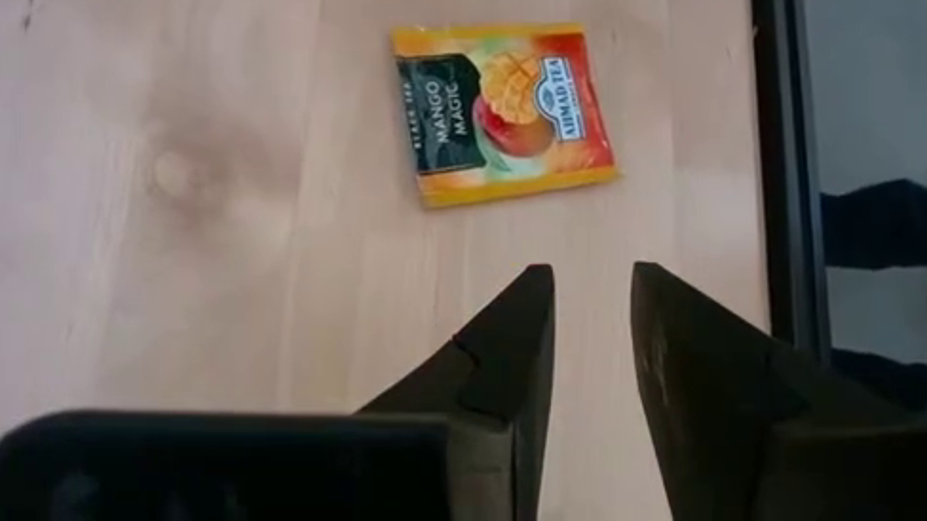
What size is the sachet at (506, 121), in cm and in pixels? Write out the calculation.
True span ≈ 6.5 cm
Edge pixels: (490, 27), (519, 196)
Span in pixels = √((519 - 490)² + (196 - 27)²) = 171 px
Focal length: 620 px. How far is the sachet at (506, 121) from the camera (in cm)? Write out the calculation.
Depth = focal length · true span / span in pixels = 620 · 6.5 / 171 = 23.6 cm
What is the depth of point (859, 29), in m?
1.57
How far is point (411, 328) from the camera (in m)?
0.20
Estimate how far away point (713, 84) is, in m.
0.27
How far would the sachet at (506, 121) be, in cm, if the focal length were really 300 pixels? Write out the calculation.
Depth = focal length · true span / span in pixels = 300 · 6.5 / 171 = 11.4 cm
